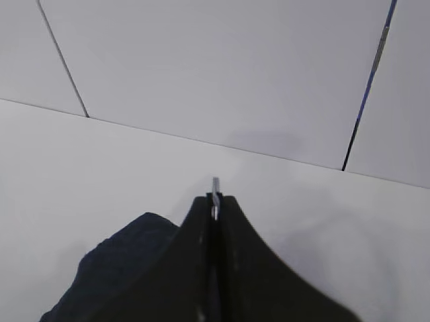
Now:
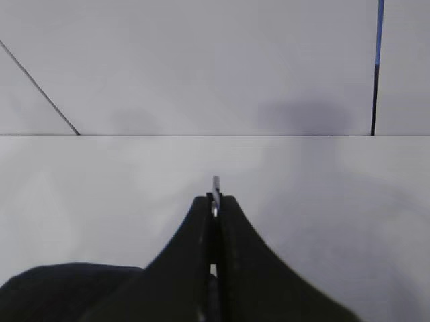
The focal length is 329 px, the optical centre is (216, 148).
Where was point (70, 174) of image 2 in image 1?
[78, 151]
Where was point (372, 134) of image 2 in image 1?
[342, 170]
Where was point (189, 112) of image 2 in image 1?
[198, 120]
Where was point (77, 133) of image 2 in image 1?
[87, 116]
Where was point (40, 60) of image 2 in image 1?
[79, 46]
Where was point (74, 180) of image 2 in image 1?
[81, 156]
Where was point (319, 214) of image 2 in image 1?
[292, 224]
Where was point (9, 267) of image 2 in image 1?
[12, 222]
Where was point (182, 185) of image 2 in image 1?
[181, 180]
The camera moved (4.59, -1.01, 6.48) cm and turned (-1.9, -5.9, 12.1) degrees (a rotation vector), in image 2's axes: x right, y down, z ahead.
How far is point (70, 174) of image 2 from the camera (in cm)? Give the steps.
Match in image 1: (78, 151)
Lens distortion: small
With the camera's turn undone = (78, 151) rotated by (1.9, 5.9, -12.1) degrees = (119, 165)
Shift in x = 119 - 70 = 49 px
Pixels from centre = 119 - 216 = -97 px
Depth = (focal length * move right - pixels from centre * move ahead) / shift = (329 * 4.59 - (-97) * 6.48) / 49 = (1510.11 - (-628.56)) / 49 = 2138.67 / 49 = 43.6 cm
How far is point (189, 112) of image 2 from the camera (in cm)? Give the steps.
Match in image 1: (198, 120)
Lens distortion: small
With the camera's turn undone = (198, 120) rotated by (1.9, 5.9, -12.1) degrees = (225, 110)
Shift in x = 225 - 189 = 36 px
Pixels from centre = 225 - 216 = 9 px
Depth = (focal length * move right - pixels from centre * move ahead) / shift = (329 * 4.59 - 9 * 6.48) / 36 = (1510.11 - 58.32) / 36 = 1451.79 / 36 = 40.3 cm
